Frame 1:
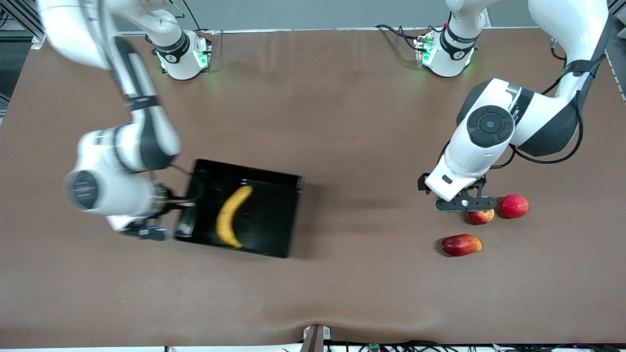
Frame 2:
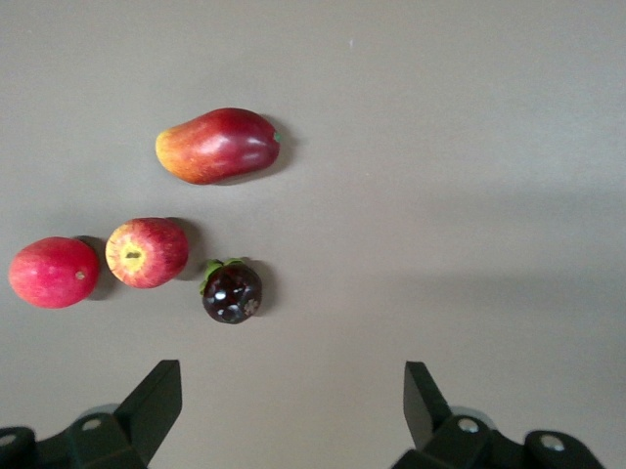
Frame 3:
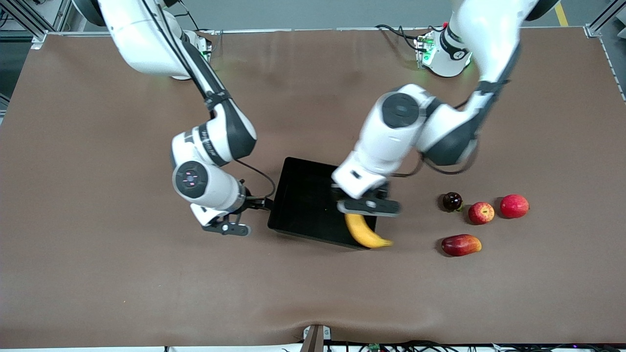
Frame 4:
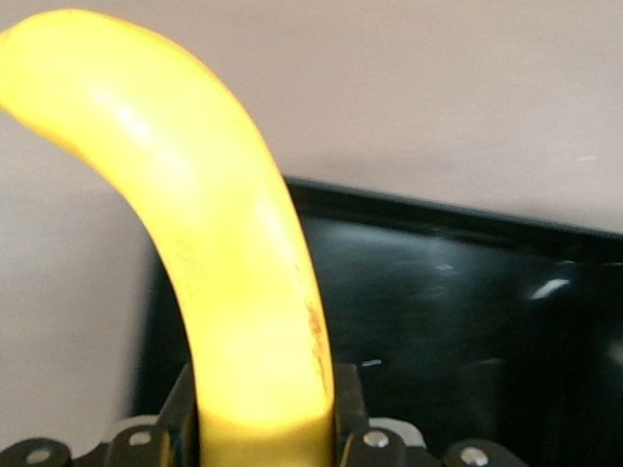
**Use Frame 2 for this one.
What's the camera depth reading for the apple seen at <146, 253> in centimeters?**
35.5 cm

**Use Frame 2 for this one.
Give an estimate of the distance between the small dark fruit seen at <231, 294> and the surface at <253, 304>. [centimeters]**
2.6 cm

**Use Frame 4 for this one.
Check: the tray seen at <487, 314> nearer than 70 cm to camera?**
yes

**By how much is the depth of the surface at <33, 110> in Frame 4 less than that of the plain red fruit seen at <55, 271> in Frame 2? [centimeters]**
25.2 cm

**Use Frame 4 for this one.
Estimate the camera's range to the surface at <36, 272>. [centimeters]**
39.3 cm

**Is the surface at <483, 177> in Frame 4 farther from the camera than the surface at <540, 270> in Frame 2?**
yes

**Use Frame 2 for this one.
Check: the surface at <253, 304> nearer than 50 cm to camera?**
yes

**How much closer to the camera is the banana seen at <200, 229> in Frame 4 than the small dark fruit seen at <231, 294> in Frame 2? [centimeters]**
23.6 cm

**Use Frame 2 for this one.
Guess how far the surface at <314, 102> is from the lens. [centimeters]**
37.1 cm

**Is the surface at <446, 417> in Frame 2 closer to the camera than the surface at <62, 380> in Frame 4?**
yes

